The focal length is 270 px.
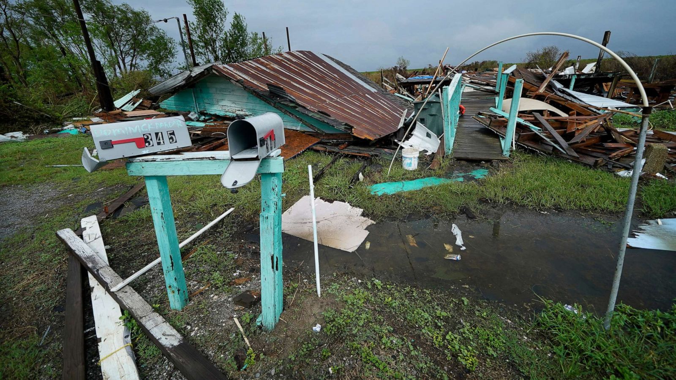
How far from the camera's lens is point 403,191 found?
526 centimetres

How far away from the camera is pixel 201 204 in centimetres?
488

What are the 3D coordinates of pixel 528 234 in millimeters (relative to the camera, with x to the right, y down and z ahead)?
(2751, 649, 3920)

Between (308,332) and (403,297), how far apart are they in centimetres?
105

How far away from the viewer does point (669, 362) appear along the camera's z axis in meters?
1.92

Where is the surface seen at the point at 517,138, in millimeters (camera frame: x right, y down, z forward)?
(4682, -1348, 7078)

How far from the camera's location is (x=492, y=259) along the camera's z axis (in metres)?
3.46

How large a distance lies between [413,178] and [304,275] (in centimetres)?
353

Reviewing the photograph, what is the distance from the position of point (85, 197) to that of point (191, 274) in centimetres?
411

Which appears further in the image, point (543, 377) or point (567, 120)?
point (567, 120)

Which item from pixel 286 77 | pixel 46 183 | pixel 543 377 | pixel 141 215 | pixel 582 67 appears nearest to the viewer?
pixel 543 377

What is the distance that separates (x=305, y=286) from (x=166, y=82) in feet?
35.5

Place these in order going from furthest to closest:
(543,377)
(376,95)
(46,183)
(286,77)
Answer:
1. (376,95)
2. (286,77)
3. (46,183)
4. (543,377)

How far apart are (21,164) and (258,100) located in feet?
21.8

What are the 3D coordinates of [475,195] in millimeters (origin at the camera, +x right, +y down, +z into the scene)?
(2532, 97, 4988)

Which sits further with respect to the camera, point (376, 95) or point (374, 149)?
point (376, 95)

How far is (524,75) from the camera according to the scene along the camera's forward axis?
36.3 feet

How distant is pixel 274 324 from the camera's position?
2.48 meters

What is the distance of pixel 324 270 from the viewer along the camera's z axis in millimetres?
3381

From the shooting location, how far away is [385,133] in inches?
309

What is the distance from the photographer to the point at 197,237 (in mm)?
3990

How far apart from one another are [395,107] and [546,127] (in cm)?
512

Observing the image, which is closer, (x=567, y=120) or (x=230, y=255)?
(x=230, y=255)
